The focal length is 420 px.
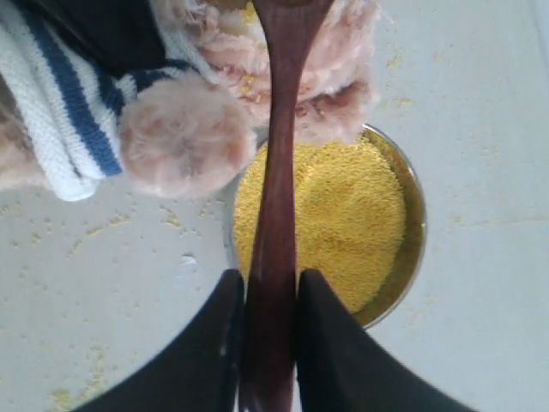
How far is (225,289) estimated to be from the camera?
101 mm

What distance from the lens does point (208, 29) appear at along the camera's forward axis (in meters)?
0.180

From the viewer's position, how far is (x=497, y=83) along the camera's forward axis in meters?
0.421

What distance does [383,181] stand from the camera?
0.306 m

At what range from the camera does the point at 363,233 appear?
303mm

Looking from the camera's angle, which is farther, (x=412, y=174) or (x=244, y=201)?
(x=412, y=174)

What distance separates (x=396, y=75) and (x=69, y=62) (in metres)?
0.289

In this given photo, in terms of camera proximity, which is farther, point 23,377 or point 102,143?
point 23,377

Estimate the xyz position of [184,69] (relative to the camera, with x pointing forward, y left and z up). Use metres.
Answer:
(0.190, 0.040, 0.053)

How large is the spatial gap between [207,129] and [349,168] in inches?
7.03

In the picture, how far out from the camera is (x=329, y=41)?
0.197 metres

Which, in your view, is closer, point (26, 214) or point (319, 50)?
point (319, 50)

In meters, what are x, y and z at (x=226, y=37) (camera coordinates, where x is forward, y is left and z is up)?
(0.185, 0.020, 0.065)

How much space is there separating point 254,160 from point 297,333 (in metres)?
0.170

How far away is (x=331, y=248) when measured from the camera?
0.983 feet

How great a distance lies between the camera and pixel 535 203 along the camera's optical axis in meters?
0.427

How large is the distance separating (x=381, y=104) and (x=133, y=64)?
0.811 feet
